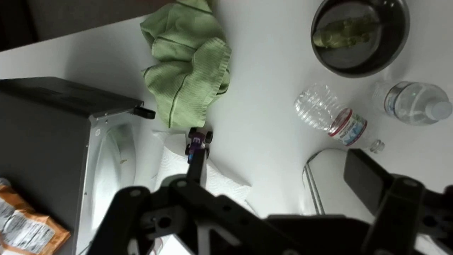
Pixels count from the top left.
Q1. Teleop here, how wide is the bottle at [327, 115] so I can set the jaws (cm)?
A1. 6.6cm

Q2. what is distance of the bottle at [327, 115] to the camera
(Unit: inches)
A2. 21.3in

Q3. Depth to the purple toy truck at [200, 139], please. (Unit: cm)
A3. 56.4cm

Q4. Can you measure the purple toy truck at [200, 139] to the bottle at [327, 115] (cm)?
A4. 27.3cm

